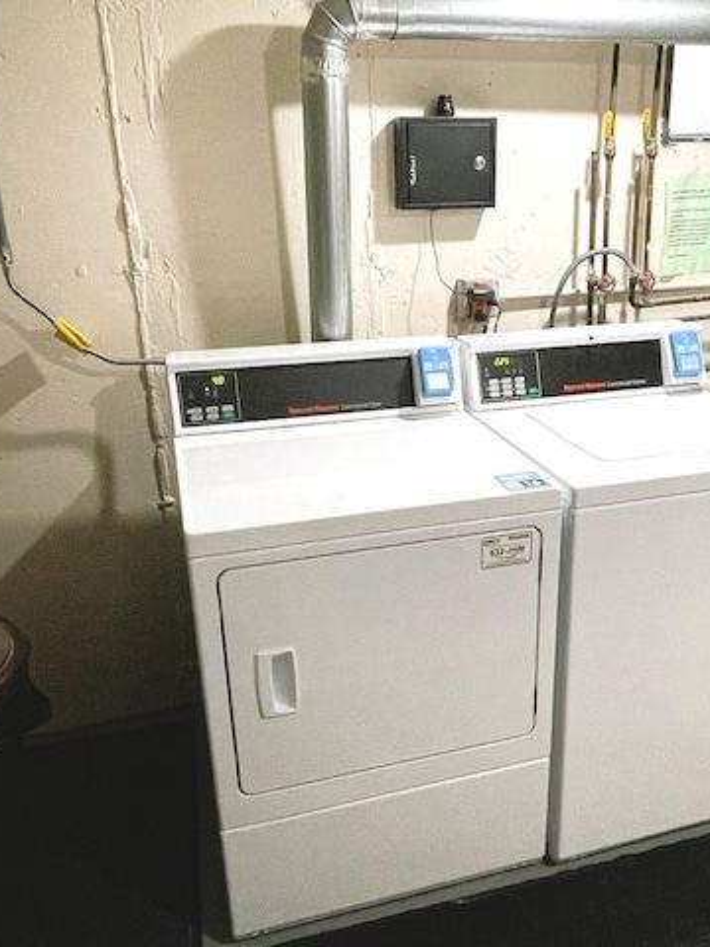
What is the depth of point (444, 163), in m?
2.082
